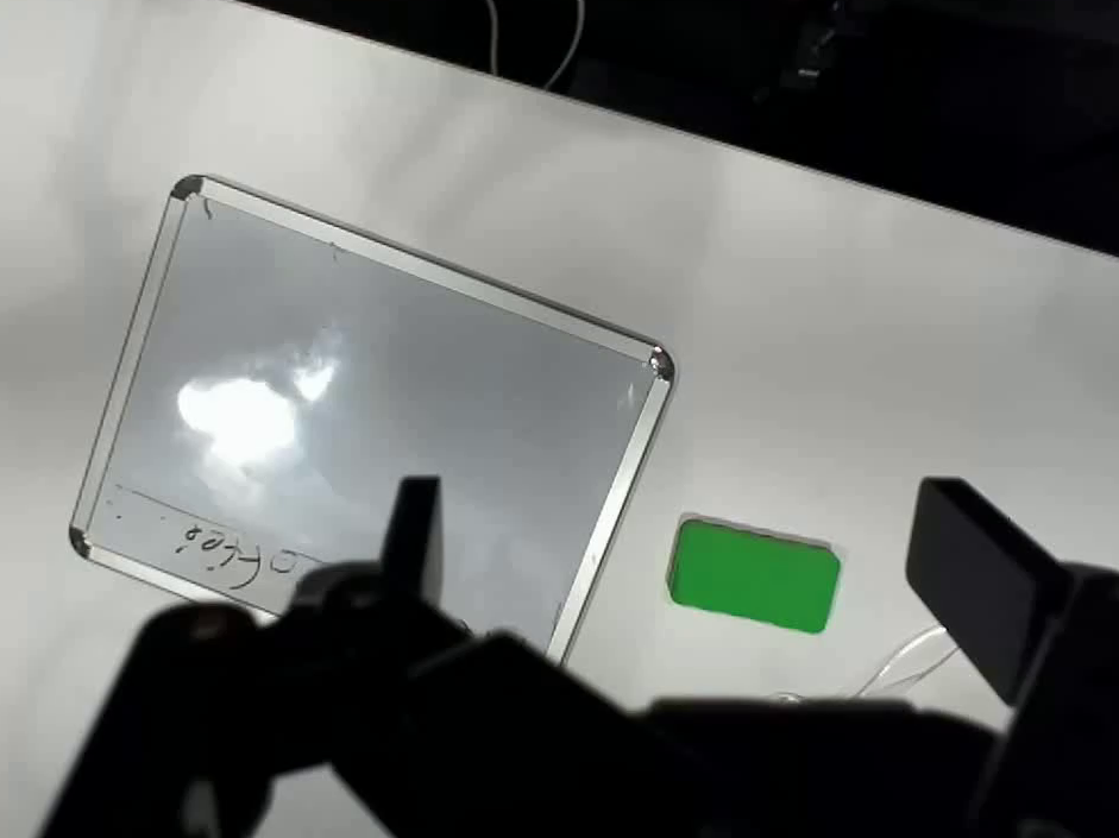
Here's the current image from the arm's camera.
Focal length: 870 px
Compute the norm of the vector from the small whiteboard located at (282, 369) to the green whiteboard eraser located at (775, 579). 35.8 centimeters
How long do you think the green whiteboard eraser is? 10.7 centimeters
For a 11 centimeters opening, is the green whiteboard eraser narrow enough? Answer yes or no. yes
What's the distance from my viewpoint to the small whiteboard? 59.5 centimeters
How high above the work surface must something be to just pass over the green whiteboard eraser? 1.8 centimeters
